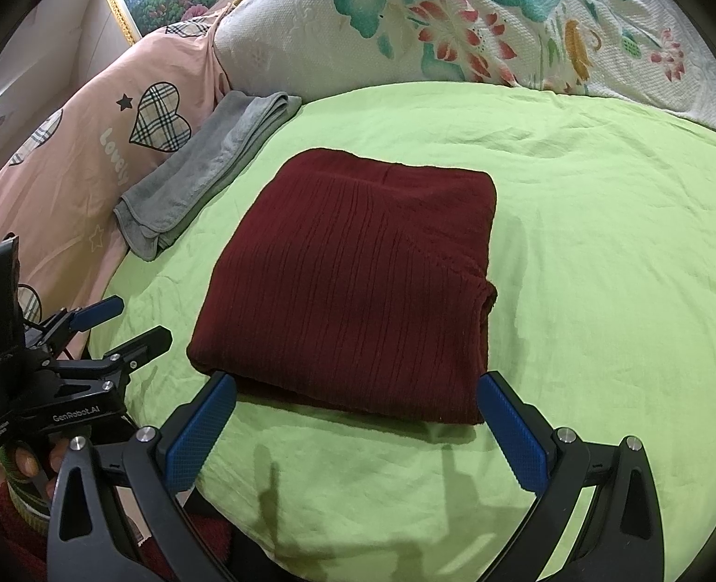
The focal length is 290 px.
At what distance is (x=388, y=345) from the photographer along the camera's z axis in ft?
0.563

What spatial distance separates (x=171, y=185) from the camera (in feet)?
1.665

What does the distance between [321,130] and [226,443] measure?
51.2 centimetres

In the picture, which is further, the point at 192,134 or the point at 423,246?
the point at 192,134

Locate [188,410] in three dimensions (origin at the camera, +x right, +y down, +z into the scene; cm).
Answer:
(-6.0, 4.2, 8.2)

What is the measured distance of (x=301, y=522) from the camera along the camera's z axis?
0.495 feet

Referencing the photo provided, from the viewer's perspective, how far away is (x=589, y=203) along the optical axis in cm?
22.3

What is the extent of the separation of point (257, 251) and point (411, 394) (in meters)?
0.154

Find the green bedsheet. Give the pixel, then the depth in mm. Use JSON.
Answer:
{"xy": [590, 245], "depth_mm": 200}

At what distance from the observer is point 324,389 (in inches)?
6.89

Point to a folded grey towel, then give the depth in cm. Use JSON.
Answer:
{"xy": [205, 165], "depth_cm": 50.6}

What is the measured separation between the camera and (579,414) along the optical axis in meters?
0.132

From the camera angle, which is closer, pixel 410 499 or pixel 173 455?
pixel 173 455

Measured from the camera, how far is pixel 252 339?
7.40 inches

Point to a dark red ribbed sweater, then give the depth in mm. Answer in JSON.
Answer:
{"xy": [358, 282], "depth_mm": 191}

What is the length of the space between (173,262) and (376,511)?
1.468 ft

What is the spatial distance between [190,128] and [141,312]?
0.556 metres

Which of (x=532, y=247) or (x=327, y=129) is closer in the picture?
(x=532, y=247)

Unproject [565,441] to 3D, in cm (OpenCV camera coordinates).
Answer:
(6.3, 4.5, 6.1)

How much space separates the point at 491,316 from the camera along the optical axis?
0.672ft
